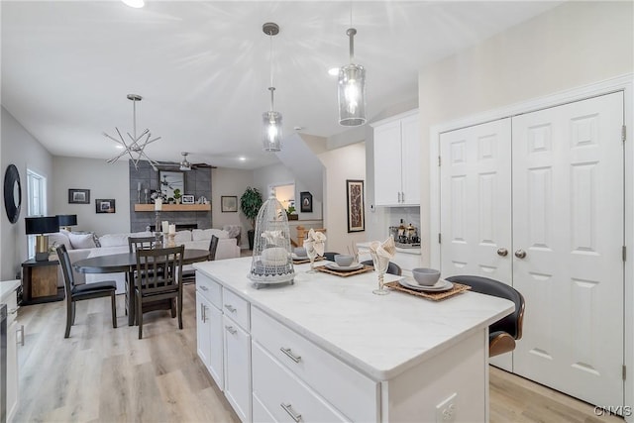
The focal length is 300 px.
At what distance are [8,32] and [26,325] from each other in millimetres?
3040

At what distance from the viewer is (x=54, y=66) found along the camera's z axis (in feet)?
8.99

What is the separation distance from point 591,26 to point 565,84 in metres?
0.34

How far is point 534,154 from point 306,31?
1.90m

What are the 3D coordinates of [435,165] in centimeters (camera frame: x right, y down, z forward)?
(110, -42, 280)

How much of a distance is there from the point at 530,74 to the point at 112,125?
533cm

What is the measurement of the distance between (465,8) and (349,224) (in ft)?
14.1

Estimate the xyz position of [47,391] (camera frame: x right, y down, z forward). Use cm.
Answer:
(-193, 129, 216)

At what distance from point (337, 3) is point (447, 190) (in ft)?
5.70

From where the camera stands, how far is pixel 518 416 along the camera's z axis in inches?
72.3

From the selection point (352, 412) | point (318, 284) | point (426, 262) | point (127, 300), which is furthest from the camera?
point (127, 300)

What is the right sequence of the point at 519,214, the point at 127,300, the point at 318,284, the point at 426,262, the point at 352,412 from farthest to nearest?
the point at 127,300, the point at 426,262, the point at 519,214, the point at 318,284, the point at 352,412

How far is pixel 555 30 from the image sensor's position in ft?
6.70

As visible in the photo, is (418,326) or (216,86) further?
(216,86)

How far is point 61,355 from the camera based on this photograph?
271cm

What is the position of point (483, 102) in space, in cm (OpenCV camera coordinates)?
(135, -88, 244)

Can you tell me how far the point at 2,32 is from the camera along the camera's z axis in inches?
86.4

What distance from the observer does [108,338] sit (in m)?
3.06

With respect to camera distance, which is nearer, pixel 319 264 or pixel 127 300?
pixel 319 264

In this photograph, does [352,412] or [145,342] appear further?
[145,342]

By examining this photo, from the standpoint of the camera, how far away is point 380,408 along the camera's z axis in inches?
33.8

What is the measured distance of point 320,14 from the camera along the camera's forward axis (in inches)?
81.7

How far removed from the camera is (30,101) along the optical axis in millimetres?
3600
